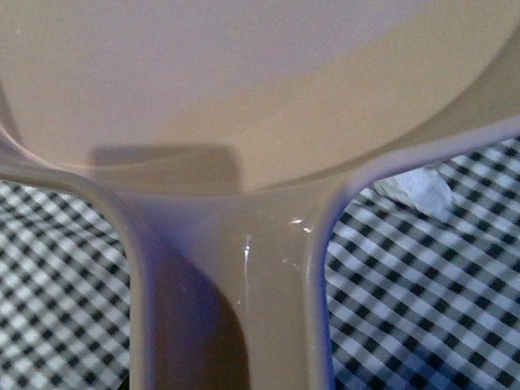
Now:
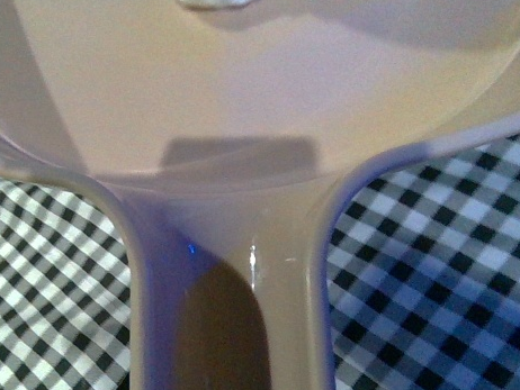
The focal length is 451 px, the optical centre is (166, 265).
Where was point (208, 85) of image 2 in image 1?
hidden
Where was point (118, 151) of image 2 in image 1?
hidden
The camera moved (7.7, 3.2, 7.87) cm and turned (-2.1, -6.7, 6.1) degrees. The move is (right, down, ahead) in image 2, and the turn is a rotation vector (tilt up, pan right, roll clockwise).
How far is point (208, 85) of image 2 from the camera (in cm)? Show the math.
Same point in image 1: hidden, so can't triangulate
Depth by eye ≈ 14.8 cm
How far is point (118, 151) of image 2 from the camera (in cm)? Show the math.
Same point in image 1: hidden, so can't triangulate
Depth by eye ≈ 14.7 cm
